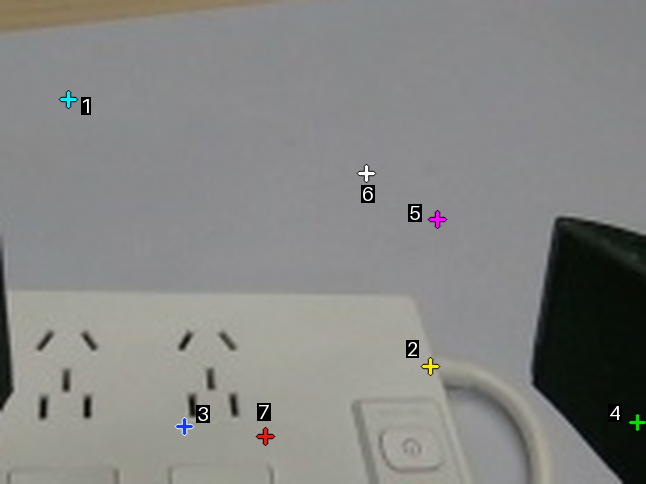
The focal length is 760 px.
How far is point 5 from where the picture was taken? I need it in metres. About 0.339 meters.
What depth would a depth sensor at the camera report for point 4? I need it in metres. About 0.092 meters.
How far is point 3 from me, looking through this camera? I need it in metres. About 0.219 meters.
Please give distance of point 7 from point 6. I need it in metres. About 0.156 meters.
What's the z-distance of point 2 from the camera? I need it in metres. About 0.254 meters.
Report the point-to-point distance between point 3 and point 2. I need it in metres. About 0.084 meters.
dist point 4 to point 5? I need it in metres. About 0.249 meters.
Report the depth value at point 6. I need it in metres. About 0.348 meters.
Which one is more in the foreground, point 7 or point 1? Point 7.
